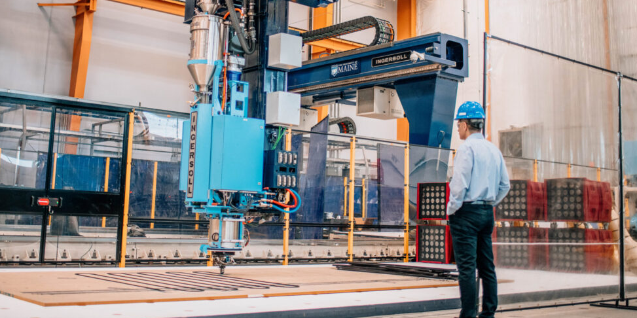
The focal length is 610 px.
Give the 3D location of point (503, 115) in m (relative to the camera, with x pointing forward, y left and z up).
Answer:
(5.07, -1.51, 0.36)

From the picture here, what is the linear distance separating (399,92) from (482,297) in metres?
5.62

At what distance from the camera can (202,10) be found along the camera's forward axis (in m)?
6.96

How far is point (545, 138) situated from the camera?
556 cm

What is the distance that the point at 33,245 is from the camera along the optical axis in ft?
24.2

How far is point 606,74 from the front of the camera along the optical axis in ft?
21.0

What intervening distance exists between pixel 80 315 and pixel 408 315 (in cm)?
259

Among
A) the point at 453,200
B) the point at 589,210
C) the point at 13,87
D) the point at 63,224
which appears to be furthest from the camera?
the point at 13,87

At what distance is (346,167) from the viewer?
11806 mm

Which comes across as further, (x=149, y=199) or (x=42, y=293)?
(x=149, y=199)

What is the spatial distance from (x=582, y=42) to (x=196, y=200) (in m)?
4.52

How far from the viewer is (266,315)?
14.0 ft

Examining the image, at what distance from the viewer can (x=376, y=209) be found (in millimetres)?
10117

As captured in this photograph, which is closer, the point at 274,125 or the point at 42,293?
the point at 42,293

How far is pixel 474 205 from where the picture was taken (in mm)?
4237

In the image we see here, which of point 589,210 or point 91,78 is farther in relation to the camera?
point 91,78

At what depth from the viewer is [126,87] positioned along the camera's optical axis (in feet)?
47.3

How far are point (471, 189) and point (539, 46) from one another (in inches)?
99.2

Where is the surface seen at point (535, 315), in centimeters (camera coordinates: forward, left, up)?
(510, -177, -128)

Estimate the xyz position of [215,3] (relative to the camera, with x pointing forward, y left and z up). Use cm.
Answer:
(693, 119, 178)

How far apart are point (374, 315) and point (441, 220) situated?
5.20 metres

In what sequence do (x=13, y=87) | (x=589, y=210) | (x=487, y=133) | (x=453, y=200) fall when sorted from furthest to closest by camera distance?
(x=13, y=87)
(x=589, y=210)
(x=487, y=133)
(x=453, y=200)

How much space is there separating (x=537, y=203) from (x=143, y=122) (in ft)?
17.1
